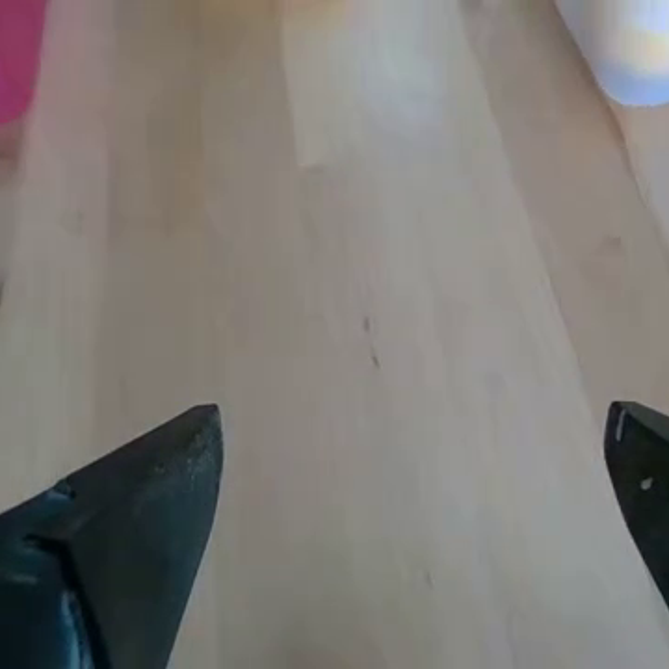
* **sideways offset of the yellow lemon near (660, 34) from fingertips:** Right 4.4 in.
* **the yellow lemon near (660, 34) along-axis offset from the fingertips:** 6.6 in.
